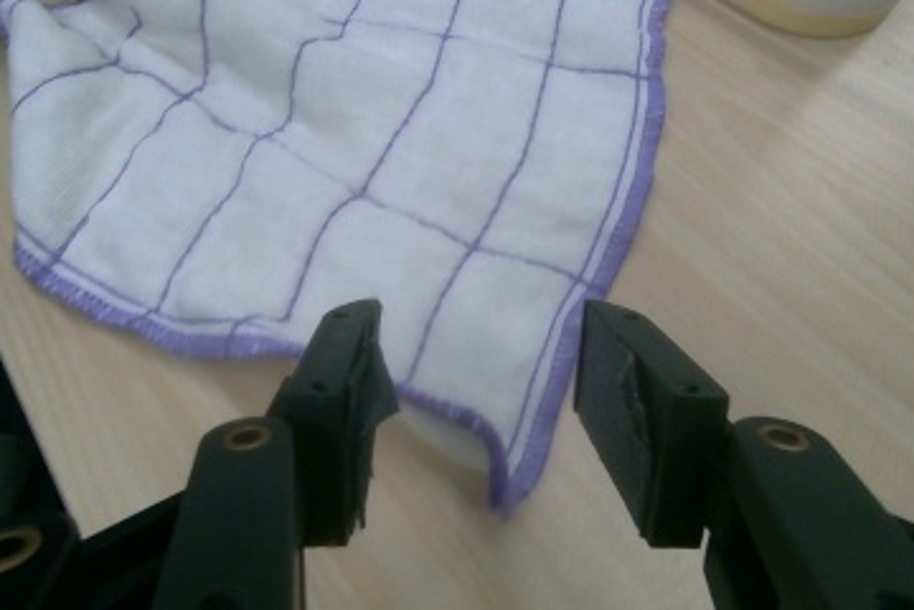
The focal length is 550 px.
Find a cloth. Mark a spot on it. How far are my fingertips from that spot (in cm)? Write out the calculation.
Where the fingertips would meet: pixel (471, 337), depth ≈ 11.2 cm
Cloth: pixel (293, 158), depth ≈ 20.1 cm
Ahead = object depth − fingertip depth = 20.1 − 11.2 = 8.9 cm
Right of the fingertips ≈ -5.8 cm
Down from the fingertips ≈ -6.0 cm
Straight-line distance = √(ahead² + right² + down²) = √(8.9² + (-5.8)² + (-6.0)²) = 12.2 cm
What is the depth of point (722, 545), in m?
0.068
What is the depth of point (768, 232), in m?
0.181
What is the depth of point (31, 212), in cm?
18.5
